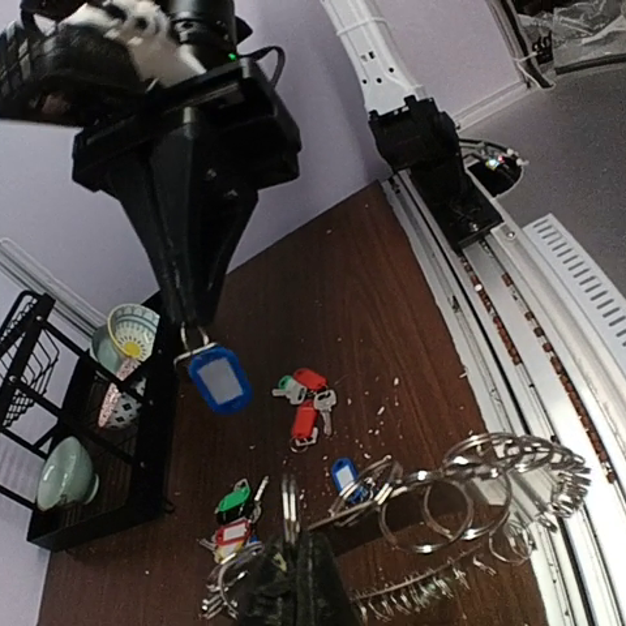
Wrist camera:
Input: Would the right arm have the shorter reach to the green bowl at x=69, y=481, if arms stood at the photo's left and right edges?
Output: No.
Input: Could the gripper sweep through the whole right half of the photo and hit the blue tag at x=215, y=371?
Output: No.
